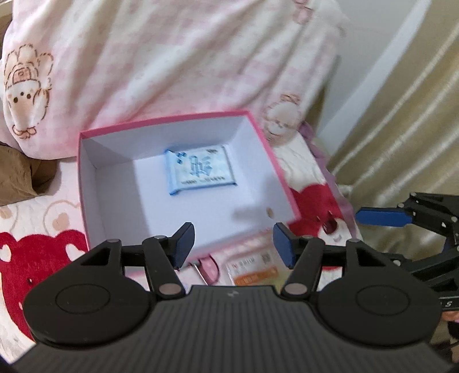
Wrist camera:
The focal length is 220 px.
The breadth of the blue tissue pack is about 0.075 meters.
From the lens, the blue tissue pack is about 0.375 meters away.
